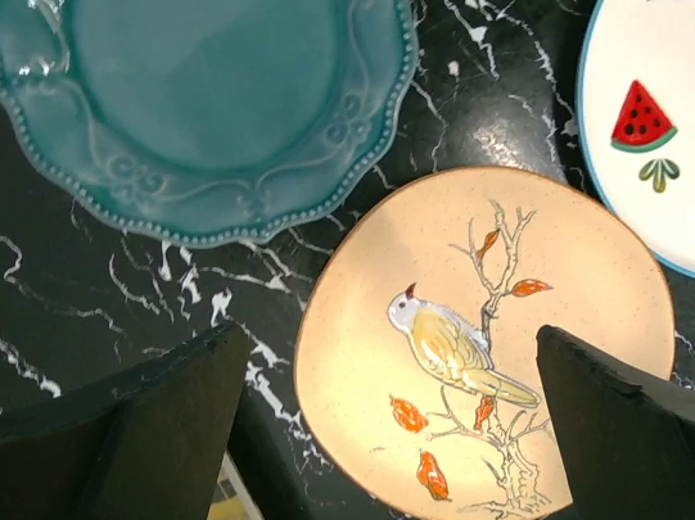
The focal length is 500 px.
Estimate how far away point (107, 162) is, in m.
0.249
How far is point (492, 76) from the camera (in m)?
0.262
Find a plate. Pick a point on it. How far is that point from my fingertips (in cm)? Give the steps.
Where the fingertips would meet: pixel (393, 336), depth ≈ 14.9 cm
Plate: pixel (419, 392), depth ≈ 28.7 cm
Forward = object depth - fingertip depth = 28.7 - 14.9 = 13.8 cm
Right of the fingertips ≈ 1.3 cm
Down from the fingertips ≈ 5.0 cm
Distance = √(forward² + right² + down²) = √(13.8² + 1.3² + 5.0²) = 14.7 cm
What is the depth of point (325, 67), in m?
0.251
